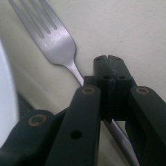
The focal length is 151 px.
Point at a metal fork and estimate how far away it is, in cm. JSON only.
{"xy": [55, 38], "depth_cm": 10.6}
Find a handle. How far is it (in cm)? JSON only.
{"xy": [120, 138], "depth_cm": 10.2}
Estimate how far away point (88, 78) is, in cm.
8.9
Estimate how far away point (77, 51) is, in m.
0.108
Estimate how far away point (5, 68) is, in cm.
7.7
